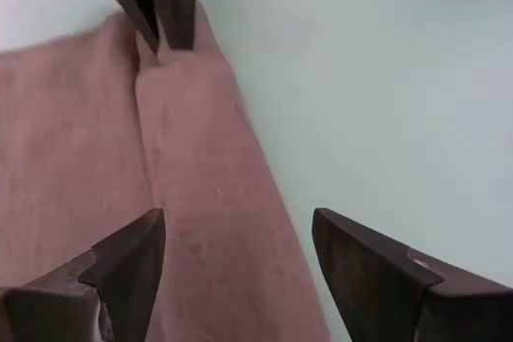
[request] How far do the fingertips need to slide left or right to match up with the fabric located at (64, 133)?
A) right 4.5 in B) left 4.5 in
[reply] B
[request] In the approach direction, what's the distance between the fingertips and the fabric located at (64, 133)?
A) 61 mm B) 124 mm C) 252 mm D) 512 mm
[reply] B
